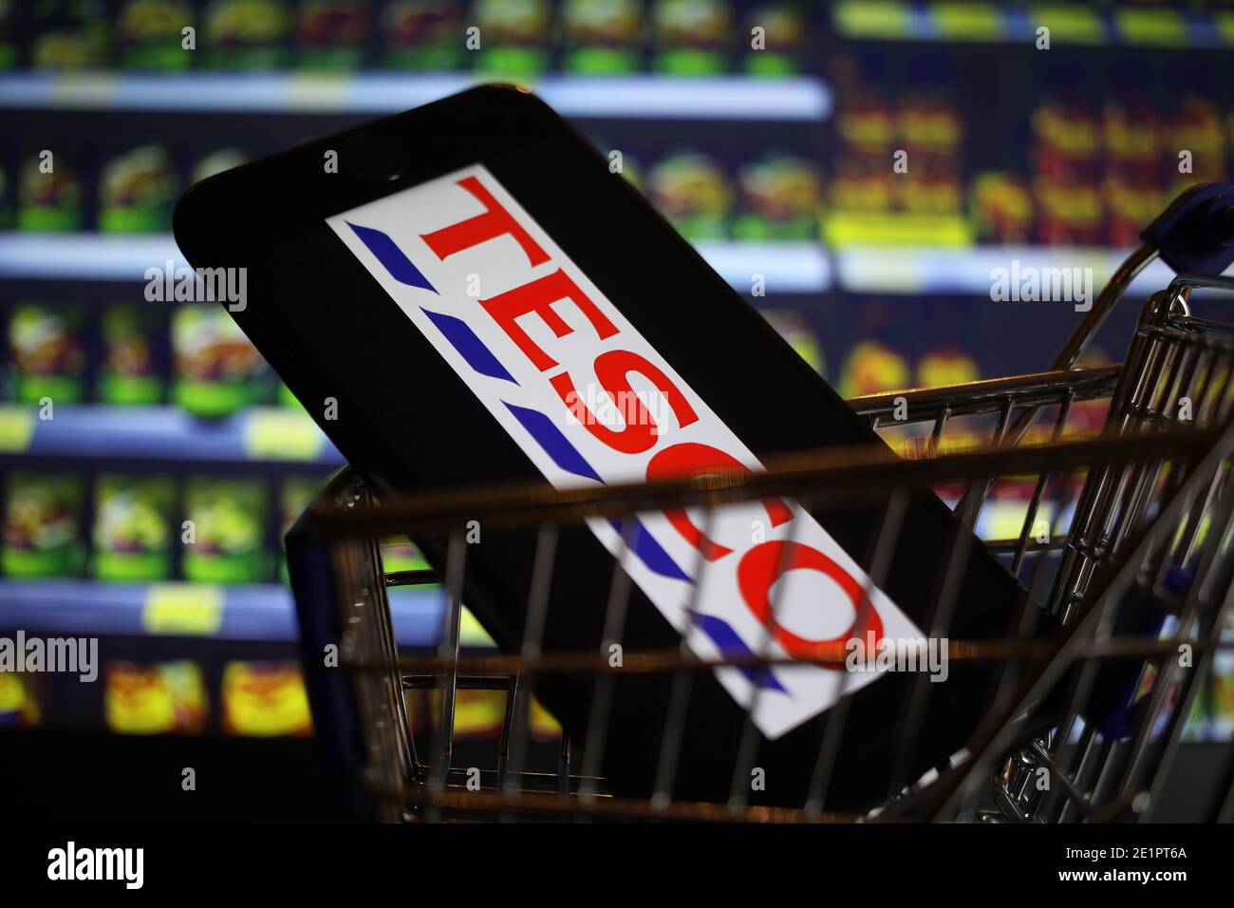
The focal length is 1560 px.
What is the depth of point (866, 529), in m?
0.24
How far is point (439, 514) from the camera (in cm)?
19.7
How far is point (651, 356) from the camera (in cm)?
25.5
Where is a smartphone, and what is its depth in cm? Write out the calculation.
Pixel: (532, 382)
Endpoints: (297, 147), (939, 765)
Size in the image = sqrt((939 - 297)^2 + (765 - 147)^2) = 891 px
True size: about 14.0 cm
Depth = focal length * true size / size in the image = 1560 * 14.0 / 891 = 24.5 cm
